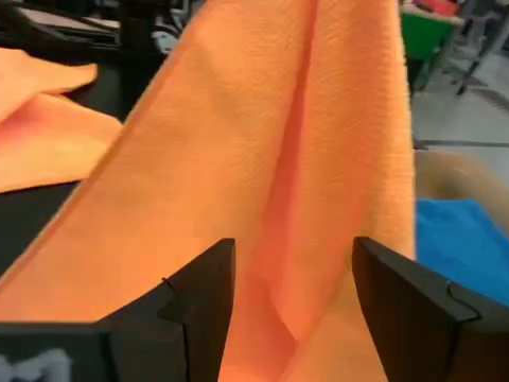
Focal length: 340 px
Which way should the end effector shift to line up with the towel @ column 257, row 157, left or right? left
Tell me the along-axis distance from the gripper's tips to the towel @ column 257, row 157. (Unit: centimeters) 3.8
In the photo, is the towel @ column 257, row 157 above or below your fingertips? above
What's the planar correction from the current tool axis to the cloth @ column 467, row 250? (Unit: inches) right 7.0, then down 4.0
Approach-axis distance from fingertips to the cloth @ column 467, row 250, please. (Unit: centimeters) 17.5
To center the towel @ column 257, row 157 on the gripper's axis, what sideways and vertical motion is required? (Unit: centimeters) left 1.2, then up 2.1
